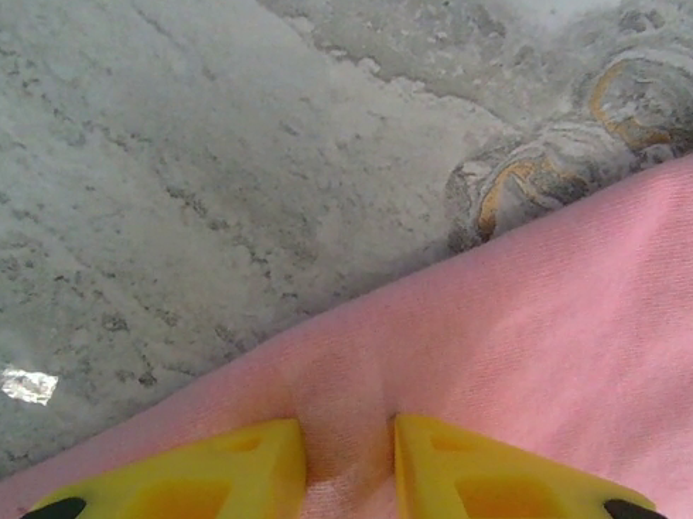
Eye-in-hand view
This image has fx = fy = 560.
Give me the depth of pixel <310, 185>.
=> The camera is 0.084 m from pixel <310, 185>.
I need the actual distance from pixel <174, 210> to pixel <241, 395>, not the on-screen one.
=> Straight line: 0.029 m.
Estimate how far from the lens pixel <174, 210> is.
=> It's roughly 0.081 m from the lens.
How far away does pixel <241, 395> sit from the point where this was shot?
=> It's roughly 0.084 m from the lens.
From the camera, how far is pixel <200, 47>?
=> It's about 0.076 m away.
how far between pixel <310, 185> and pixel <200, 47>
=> roughly 0.025 m
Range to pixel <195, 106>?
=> About 0.078 m.
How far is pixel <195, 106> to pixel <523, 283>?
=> Straight line: 0.056 m.
